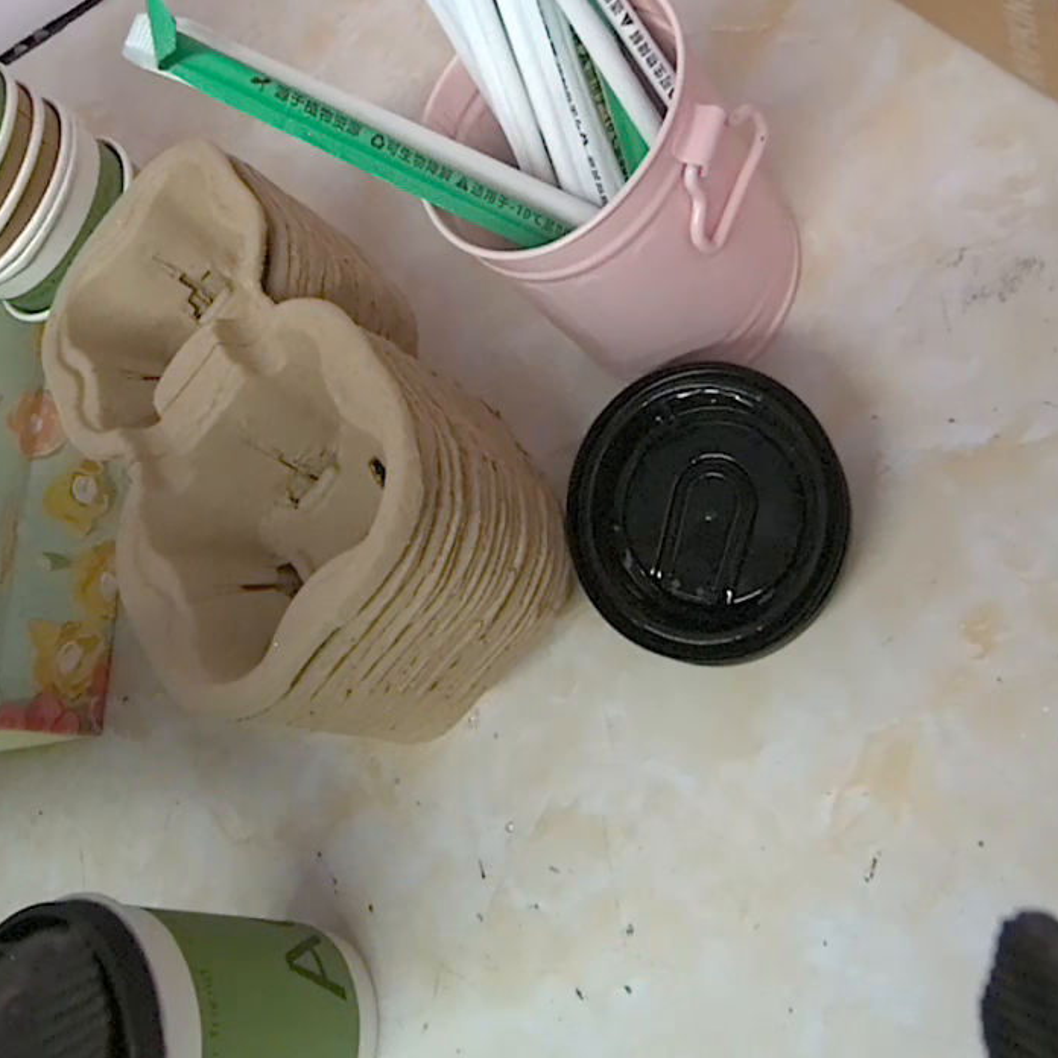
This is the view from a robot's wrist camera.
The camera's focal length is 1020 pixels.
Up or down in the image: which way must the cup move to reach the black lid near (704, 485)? Down.
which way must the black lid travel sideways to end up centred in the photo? Left.
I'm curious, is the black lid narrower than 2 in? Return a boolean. False
